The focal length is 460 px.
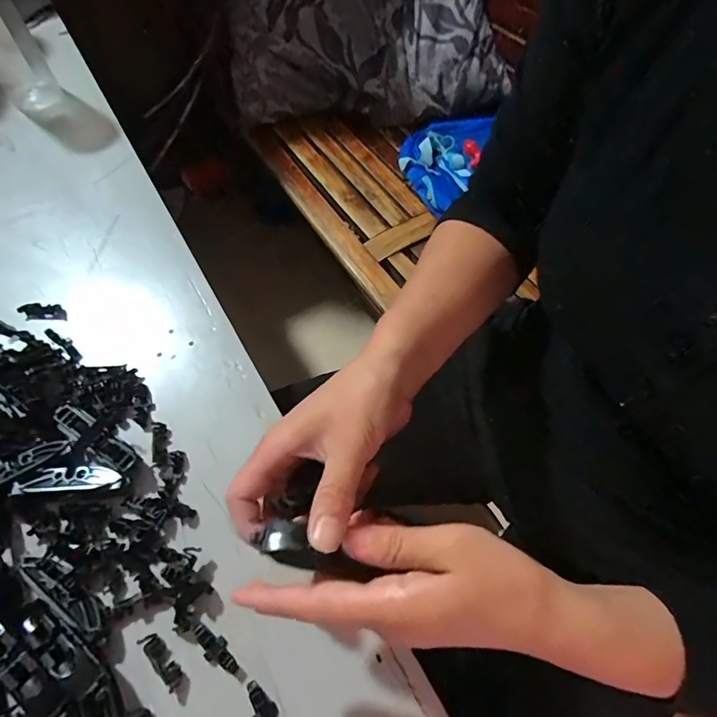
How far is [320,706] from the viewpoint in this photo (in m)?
0.265

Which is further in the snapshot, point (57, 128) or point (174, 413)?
point (57, 128)

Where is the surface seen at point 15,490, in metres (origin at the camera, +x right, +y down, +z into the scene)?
(-0.235, 0.091, 0.313)

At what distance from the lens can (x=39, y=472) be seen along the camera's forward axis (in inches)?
12.57

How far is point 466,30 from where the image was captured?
0.864m

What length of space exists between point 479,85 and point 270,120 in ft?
1.346

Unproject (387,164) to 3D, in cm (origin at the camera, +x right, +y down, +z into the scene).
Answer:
(5.5, -37.0, 87.9)

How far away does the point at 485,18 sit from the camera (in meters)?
0.856

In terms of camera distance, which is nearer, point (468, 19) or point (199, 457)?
point (199, 457)

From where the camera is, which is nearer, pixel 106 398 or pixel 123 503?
pixel 123 503

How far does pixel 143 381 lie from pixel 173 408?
34 millimetres

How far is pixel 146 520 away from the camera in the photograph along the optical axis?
0.314m

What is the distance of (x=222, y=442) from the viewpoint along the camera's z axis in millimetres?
343

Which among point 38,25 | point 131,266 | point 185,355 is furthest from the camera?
point 38,25

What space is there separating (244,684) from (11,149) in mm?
602

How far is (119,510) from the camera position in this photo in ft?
1.029

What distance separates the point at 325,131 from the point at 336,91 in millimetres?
81

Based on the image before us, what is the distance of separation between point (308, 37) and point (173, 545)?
926 millimetres

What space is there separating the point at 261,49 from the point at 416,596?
0.955 metres

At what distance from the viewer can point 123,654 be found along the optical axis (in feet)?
0.909

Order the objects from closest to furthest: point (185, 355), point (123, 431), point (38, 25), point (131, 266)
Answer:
point (123, 431) → point (185, 355) → point (131, 266) → point (38, 25)

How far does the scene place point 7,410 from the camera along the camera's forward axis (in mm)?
344

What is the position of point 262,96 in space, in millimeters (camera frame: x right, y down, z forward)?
(-189, -515, 904)
